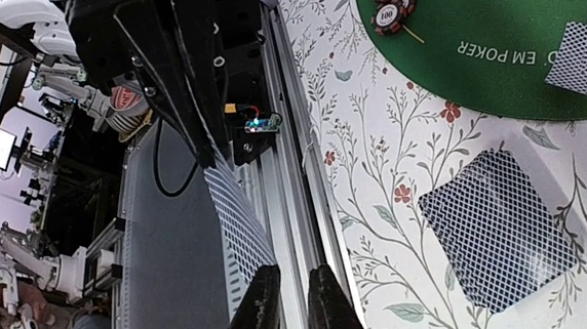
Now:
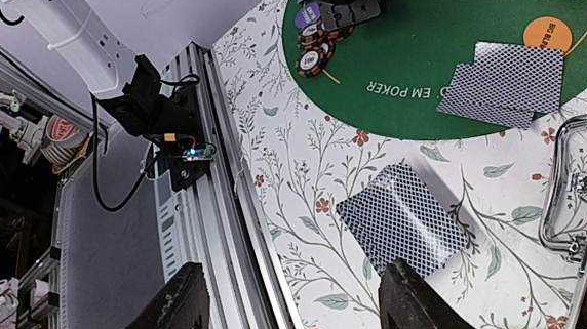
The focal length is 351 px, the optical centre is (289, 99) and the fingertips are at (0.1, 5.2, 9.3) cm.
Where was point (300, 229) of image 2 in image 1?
[374, 220]
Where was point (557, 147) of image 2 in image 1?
out of view
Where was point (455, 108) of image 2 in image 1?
[567, 80]
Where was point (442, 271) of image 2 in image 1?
[540, 292]
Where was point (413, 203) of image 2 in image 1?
[512, 203]
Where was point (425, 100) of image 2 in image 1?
[529, 68]
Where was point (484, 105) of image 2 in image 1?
out of view
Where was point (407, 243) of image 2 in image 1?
[503, 254]
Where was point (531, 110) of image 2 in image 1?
out of view
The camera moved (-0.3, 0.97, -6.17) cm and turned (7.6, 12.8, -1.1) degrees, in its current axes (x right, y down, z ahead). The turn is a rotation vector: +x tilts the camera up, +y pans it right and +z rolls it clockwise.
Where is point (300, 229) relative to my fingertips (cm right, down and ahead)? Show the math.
Match in image 1: (374, 220)
Lens distortion: small
Corrected for the turn = (374, 220) rotated by (-7.6, -12.8, 1.1) degrees = (294, 272)
Parallax in y = 272 - 229 = 43 px
Pixels from centre = 272 - 99 = 173 px
Depth = (focal length * move down - pixels from centre * move ahead) / parallax = (351 * 0.97 - 173 * (-6.17)) / 43 = (340.47 - (-1067.41)) / 43 = 1407.88 / 43 = 32.7 cm
Right of the camera: about 1.1 cm
Down from the camera: about 12.7 cm
From the fingertips = (right, down, depth) - fingertips = (1.1, 12.7, 32.7) - (0.1, 5.2, 9.3) = (1.0, 7.5, 23.4) cm
Between the fingers? no
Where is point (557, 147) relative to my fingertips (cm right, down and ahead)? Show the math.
Match in image 1: out of view, so can't triangulate
Depth: about 21.2 cm
Right of the camera: about 20.5 cm
Down from the camera: about 3.6 cm
From the fingertips = (right, down, depth) - fingertips = (20.5, 3.6, 21.2) - (0.1, 5.2, 9.3) = (20.4, -1.6, 11.9) cm
Between the fingers? no
